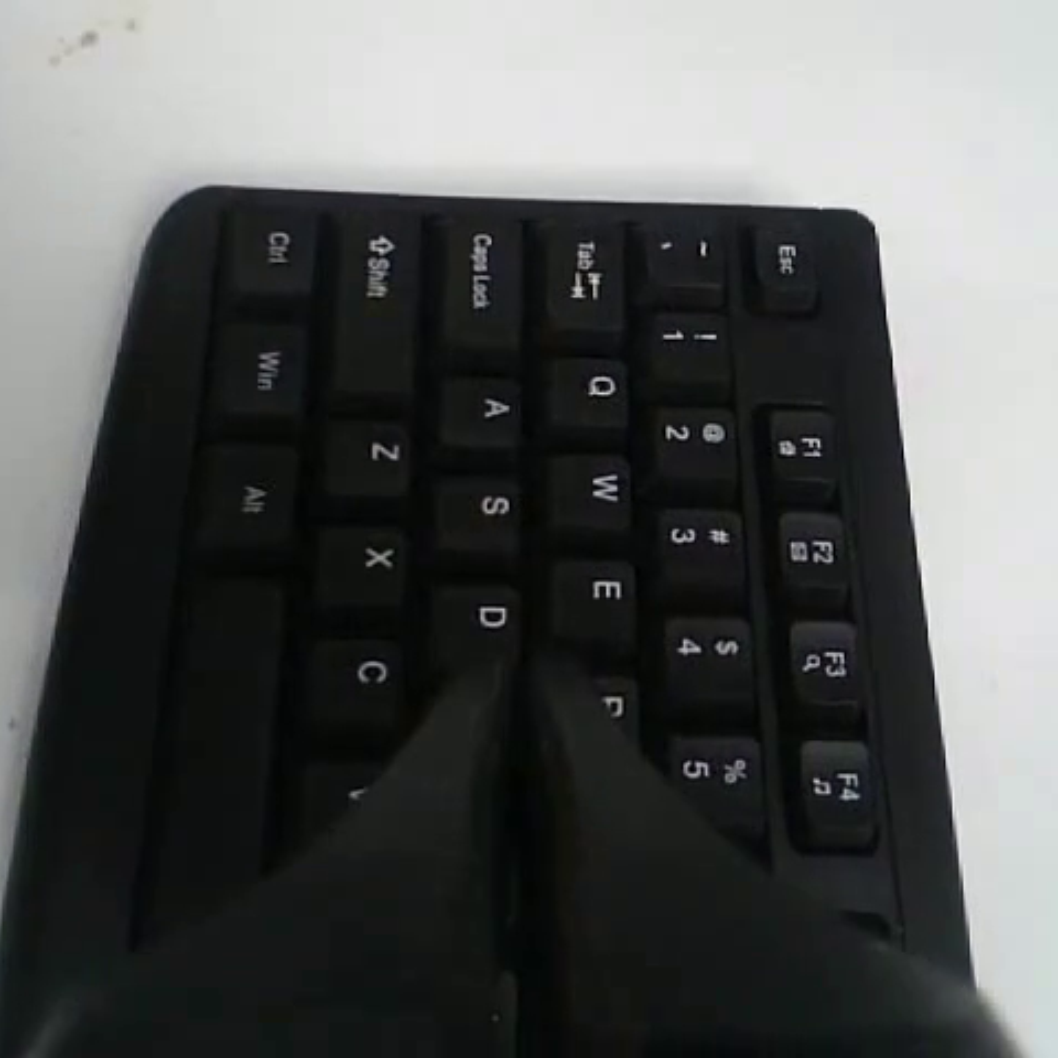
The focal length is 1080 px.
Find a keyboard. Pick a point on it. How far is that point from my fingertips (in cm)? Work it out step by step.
Where the fingertips would meet: at (517, 789), depth ≈ 12.0 cm
Keyboard: at (419, 439), depth ≈ 18.8 cm
Ahead = object depth − fingertip depth = 18.8 − 12.0 = 6.8 cm
Right of the fingertips ≈ -1.6 cm
Down from the fingertips ≈ -4.1 cm
Total distance = √(ahead² + right² + down²) = √(6.8² + (-1.6)² + (-4.1)²) = 8.1 cm
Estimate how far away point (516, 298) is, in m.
0.197
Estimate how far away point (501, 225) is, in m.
0.202
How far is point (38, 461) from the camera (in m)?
0.200
